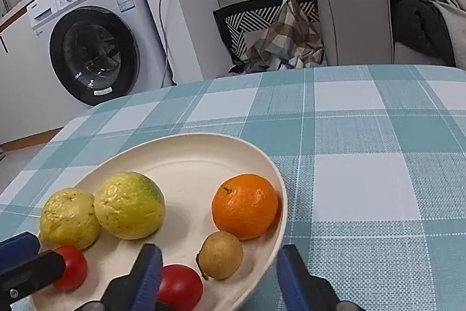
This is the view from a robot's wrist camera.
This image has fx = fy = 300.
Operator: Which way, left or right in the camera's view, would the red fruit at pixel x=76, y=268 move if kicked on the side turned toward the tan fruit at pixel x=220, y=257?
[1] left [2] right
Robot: 1
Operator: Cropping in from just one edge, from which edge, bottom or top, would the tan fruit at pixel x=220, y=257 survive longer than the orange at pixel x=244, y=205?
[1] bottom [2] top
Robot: 2
